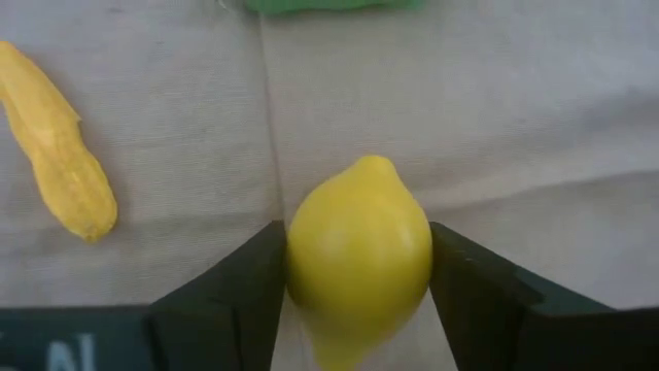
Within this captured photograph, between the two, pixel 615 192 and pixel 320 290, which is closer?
pixel 320 290

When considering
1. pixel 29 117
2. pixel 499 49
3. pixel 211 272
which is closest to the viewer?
pixel 211 272

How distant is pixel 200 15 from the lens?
120mm

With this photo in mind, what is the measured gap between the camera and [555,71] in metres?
0.141

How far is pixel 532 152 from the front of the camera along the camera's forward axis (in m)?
0.137

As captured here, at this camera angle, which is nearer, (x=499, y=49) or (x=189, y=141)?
(x=189, y=141)

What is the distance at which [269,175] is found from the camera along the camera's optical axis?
12.0 cm

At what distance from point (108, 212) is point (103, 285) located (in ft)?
0.082

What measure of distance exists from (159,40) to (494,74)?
12.9 centimetres

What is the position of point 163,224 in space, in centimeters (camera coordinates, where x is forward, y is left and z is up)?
(11.3, 5.5, -1.4)

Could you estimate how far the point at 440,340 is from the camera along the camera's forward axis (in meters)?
0.125

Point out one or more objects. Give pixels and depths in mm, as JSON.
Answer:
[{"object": "yellow toy lemon", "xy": [360, 258], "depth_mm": 82}]

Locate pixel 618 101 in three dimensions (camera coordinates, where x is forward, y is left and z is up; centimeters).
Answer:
(14.5, -12.7, 3.6)

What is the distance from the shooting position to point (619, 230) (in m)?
0.141

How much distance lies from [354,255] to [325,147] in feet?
0.170

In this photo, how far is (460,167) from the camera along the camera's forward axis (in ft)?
0.430

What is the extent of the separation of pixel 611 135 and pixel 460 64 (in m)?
0.074

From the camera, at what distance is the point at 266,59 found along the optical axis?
12.2 cm
